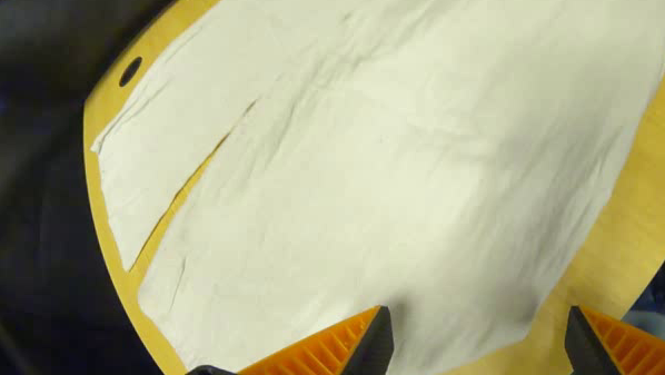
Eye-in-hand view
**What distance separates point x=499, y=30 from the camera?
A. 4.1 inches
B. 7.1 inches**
B. 7.1 inches

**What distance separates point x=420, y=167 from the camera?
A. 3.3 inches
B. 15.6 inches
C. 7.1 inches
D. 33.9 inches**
C. 7.1 inches

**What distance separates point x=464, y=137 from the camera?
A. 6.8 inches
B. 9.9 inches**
A. 6.8 inches

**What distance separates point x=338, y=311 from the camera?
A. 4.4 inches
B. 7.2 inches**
B. 7.2 inches

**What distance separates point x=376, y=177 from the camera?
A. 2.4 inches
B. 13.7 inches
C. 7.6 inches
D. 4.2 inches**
C. 7.6 inches

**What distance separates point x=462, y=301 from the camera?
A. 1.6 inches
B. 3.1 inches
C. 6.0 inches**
C. 6.0 inches

